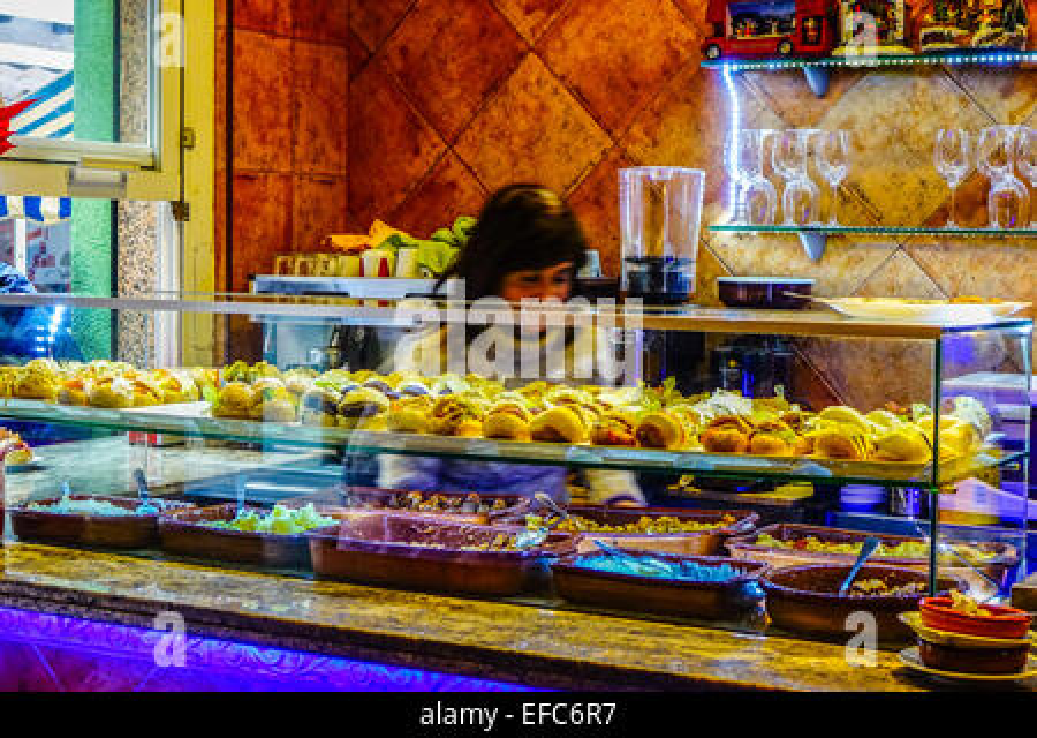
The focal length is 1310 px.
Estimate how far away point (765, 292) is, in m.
4.633
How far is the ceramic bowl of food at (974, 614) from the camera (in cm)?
178.9
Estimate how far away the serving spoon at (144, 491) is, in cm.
276.6
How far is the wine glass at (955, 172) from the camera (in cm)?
441.0
